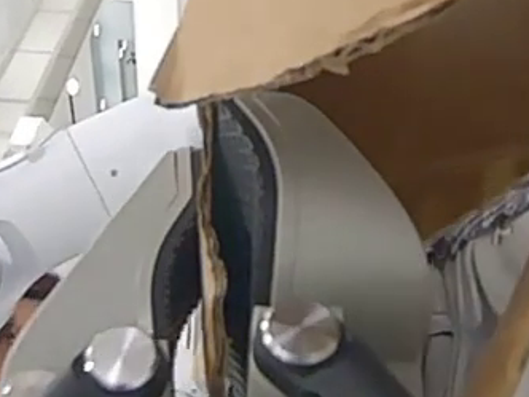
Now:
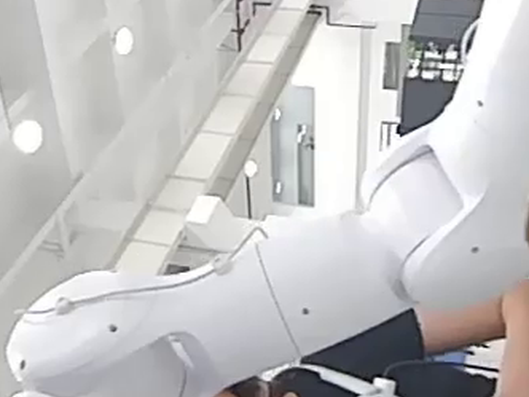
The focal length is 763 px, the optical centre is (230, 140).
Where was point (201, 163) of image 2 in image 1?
[20, 84]
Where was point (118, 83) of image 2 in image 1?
out of view
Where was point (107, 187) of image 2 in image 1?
out of view
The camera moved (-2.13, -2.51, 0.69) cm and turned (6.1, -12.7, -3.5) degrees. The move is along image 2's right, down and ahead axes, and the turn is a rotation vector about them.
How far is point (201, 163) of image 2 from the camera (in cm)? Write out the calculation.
Same point in image 1: (20, 84)
Lens distortion: small
Corrected for the turn = (20, 84) rotated by (-6.1, 12.7, 3.5) degrees = (196, 159)
Shift in x = 196 − 201 = -5 px, too small to triangulate
Depth by eye ≈ 675.6 cm
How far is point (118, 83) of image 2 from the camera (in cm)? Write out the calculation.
Same point in image 1: out of view, so can't triangulate
Depth by eye ≈ 639.7 cm
